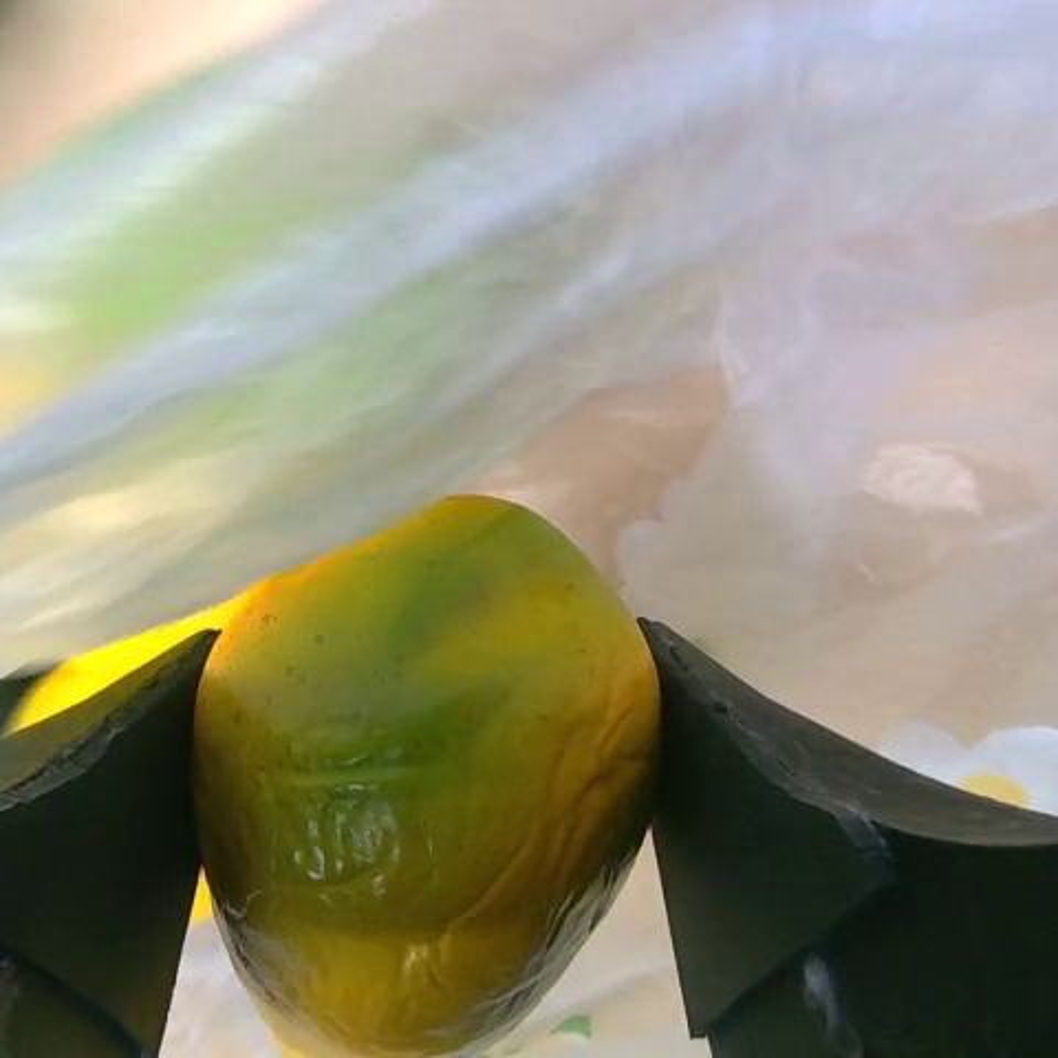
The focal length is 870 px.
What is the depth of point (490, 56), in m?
0.184
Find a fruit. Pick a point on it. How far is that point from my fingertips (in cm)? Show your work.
Where the fingertips would meet: at (431, 648), depth ≈ 14.9 cm
Fruit: at (426, 717), depth ≈ 10.0 cm
Forward = object depth - fingertip depth = 10.0 - 14.9 = -4.9 cm
Right of the fingertips ≈ 0.1 cm
Down from the fingertips ≈ 0.2 cm
Total distance = √(forward² + right² + down²) = √((-4.9)² + 0.1² + 0.2²) = 4.9 cm
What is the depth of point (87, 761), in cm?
9.0
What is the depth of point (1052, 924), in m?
0.047
